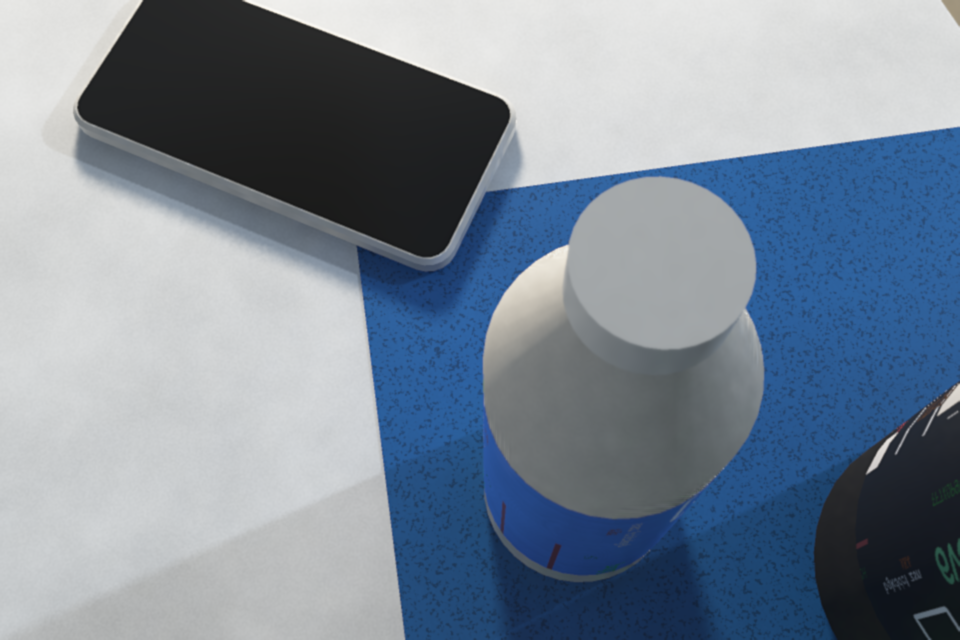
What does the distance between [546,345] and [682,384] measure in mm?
26

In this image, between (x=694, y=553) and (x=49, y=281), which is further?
(x=49, y=281)

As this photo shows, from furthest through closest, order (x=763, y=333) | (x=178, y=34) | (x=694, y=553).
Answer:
(x=178, y=34), (x=763, y=333), (x=694, y=553)

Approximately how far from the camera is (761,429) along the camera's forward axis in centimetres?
34.4

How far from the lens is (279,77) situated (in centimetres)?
38.0

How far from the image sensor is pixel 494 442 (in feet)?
0.787

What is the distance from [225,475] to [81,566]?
0.162 feet

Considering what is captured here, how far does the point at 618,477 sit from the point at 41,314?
0.227 meters

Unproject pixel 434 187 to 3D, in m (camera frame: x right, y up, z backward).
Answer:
(-0.015, 0.044, -0.365)

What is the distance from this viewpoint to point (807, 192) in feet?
1.223

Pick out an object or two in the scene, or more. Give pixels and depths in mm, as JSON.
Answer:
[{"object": "bottle", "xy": [619, 379], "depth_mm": 191}]

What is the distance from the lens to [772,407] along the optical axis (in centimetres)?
34.7

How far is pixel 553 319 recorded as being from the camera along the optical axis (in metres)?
0.199

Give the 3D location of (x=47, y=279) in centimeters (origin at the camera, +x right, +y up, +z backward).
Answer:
(-14.2, 1.3, -36.3)

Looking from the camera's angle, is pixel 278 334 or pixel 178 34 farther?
pixel 178 34

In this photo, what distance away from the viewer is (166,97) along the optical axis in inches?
14.85

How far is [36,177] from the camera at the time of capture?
377mm

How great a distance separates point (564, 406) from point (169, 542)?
17.7 cm
